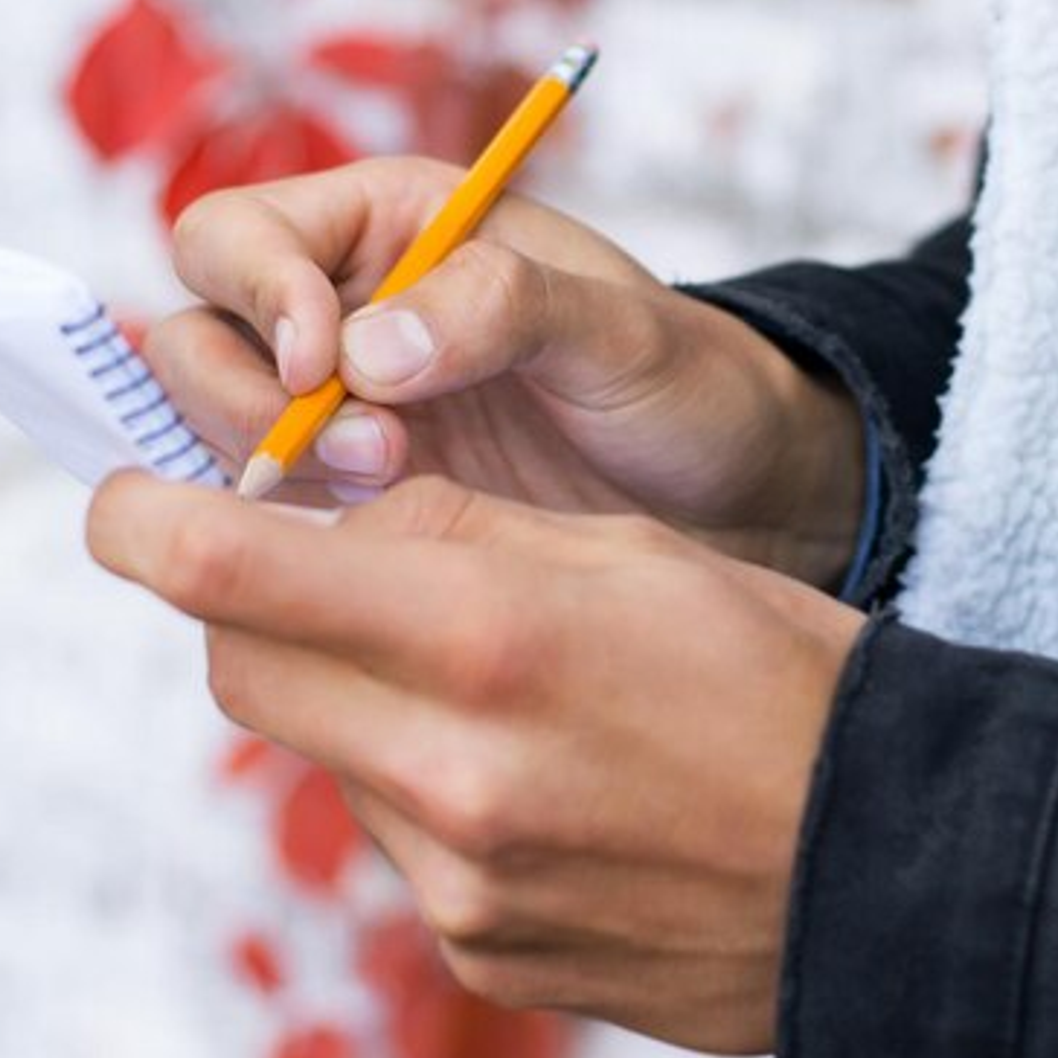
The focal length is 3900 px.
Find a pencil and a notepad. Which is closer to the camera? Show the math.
Pencil: at (425, 257), depth ≈ 88.6 cm
Notepad: at (4, 332), depth ≈ 78.5 cm
Compare the depths: 78.5 < 88.6
Closer to the camera: notepad
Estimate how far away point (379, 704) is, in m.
0.711
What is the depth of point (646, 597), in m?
0.709
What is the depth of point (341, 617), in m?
0.699
